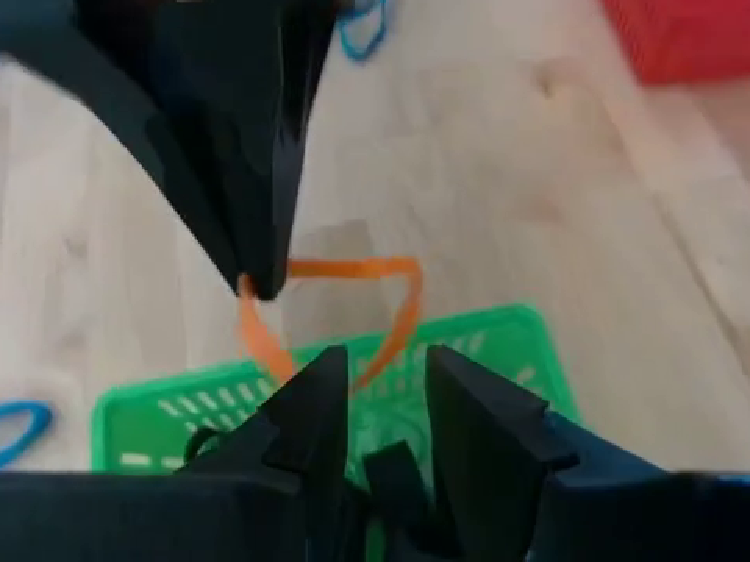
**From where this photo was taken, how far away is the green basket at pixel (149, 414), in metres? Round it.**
approximately 0.18 metres

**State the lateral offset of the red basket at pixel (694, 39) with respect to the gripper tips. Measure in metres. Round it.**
right: 0.16 metres

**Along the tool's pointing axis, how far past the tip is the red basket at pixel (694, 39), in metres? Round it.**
approximately 0.17 metres

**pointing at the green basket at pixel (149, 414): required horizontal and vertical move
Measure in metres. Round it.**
left: 0.08 metres and down: 0.05 metres

